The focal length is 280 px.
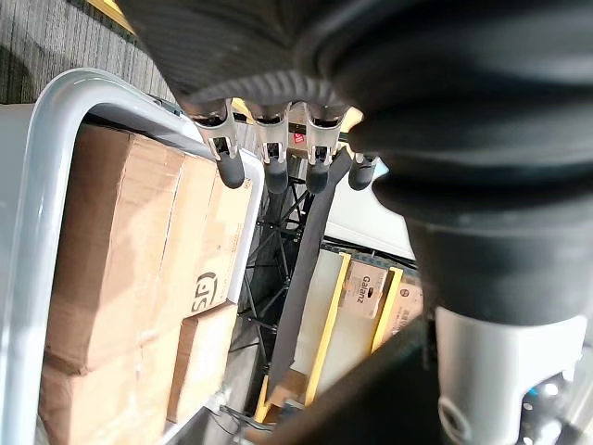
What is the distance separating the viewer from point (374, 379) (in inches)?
3.64

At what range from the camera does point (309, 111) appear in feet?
0.410

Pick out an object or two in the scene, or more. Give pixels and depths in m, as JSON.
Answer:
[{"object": "grey bin", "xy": [38, 139], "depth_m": 0.199}]

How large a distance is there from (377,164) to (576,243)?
109mm

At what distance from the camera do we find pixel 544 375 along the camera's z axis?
2.22 inches

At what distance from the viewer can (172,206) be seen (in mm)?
318

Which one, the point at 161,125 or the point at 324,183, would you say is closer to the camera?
the point at 324,183

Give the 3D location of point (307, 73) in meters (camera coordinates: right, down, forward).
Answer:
(0.000, -0.040, 0.071)

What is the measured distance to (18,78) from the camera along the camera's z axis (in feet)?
1.668

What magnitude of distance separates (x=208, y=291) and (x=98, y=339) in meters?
0.205

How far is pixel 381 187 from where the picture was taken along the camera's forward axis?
0.225 ft

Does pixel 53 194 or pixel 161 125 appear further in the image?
pixel 161 125

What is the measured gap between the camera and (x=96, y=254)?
10.05 inches

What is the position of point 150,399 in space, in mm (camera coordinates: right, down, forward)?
(-216, 232, 388)

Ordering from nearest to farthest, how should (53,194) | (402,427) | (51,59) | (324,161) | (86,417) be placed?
(402,427)
(324,161)
(53,194)
(86,417)
(51,59)

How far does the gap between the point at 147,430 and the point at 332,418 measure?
1.493 ft

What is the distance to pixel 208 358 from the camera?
0.531 m

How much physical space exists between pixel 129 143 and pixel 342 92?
9.73 inches
